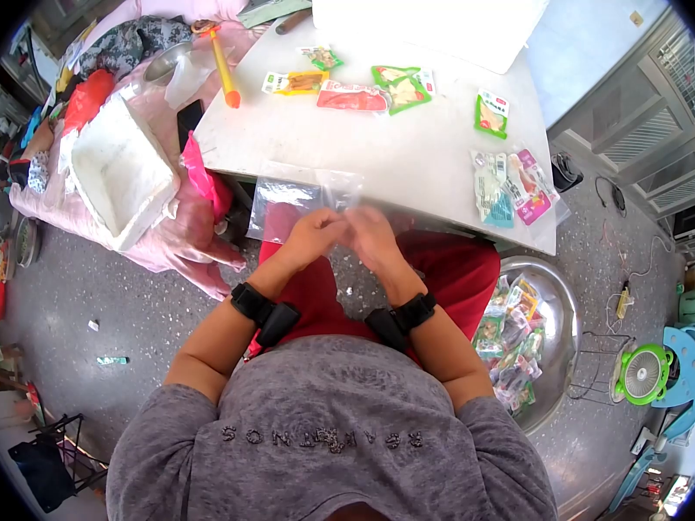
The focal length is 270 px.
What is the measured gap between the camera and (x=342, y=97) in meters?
0.46

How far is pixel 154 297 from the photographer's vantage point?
0.84m

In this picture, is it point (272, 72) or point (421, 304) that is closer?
point (421, 304)

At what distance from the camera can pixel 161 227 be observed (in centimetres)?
46.2

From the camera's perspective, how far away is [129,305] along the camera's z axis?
0.84 metres

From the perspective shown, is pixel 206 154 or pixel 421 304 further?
pixel 206 154

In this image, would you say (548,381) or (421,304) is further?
(548,381)

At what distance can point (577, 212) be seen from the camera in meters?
0.97

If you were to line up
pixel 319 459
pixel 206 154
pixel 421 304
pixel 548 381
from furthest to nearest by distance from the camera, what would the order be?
pixel 548 381 > pixel 206 154 > pixel 421 304 > pixel 319 459

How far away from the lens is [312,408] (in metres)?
0.20

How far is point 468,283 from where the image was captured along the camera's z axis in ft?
1.55

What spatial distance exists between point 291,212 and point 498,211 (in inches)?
14.62

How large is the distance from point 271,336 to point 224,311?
0.07 meters

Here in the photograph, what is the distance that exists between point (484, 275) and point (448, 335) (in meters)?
0.20

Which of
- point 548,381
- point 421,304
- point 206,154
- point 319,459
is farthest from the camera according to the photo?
point 548,381

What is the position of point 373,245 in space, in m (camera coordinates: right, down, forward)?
(0.036, -0.021, 0.370)

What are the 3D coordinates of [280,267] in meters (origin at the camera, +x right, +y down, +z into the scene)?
(-0.088, 0.009, 0.344)

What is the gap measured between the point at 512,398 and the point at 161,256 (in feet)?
3.91

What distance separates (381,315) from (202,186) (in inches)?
16.00

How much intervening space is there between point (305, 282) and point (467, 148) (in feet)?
1.32

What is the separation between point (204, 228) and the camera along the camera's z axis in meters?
0.54

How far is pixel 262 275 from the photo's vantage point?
1.104 feet

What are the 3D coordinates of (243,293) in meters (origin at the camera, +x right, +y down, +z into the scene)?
(-0.136, 0.043, 0.325)
